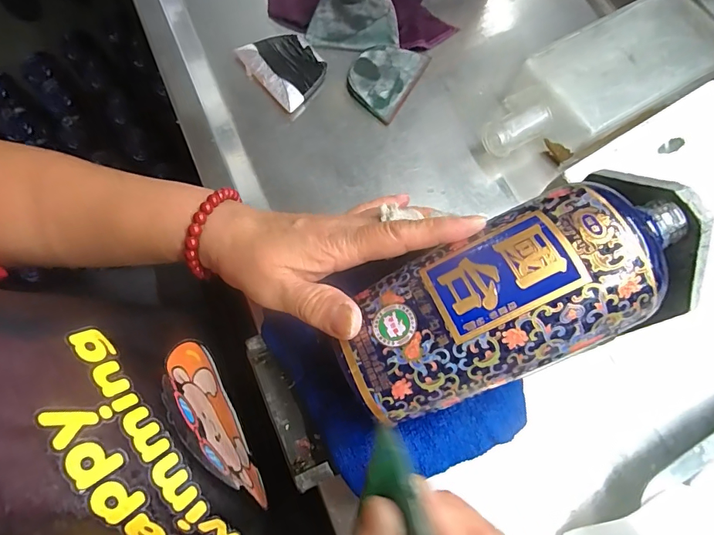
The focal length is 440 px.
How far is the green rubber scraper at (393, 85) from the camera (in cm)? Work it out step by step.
Edges: (426, 53), (381, 122)
Real size: about 7.6 cm
Size in the image = sqrt((426 - 381)^2 + (122 - 53)^2) = 82 px
Distance from the camera = focal length * real size / size in the image = 440 * 7.6 / 82 = 40.8 cm
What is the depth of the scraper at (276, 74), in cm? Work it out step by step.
Edges: (240, 47), (302, 107)
Real size: about 8.0 cm
Size in the image = sqrt((302 - 240)^2 + (107 - 47)^2) = 86 px
Distance from the camera = focal length * real size / size in the image = 440 * 8.0 / 86 = 40.9 cm
